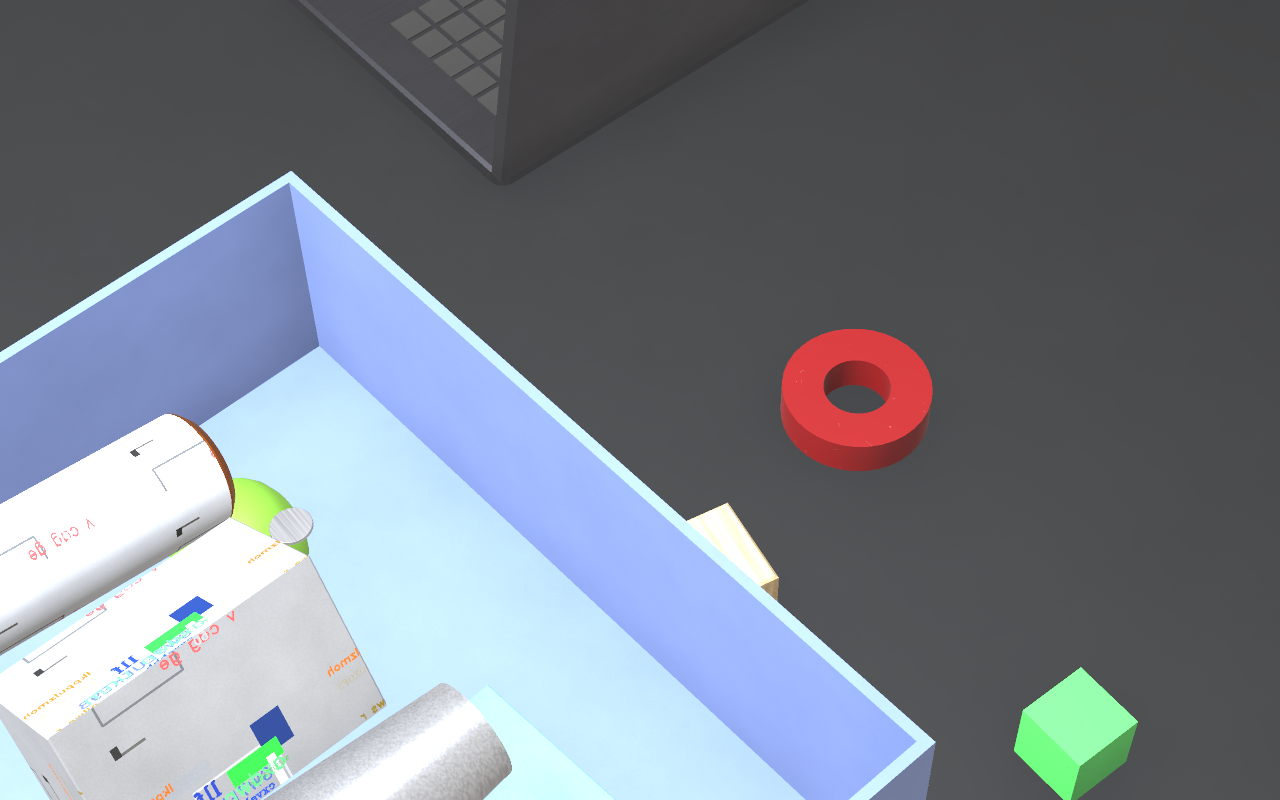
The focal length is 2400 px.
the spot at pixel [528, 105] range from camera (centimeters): 118.8
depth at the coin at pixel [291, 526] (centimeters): 103.5
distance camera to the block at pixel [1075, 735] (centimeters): 100.0
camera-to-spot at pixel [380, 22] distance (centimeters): 129.9
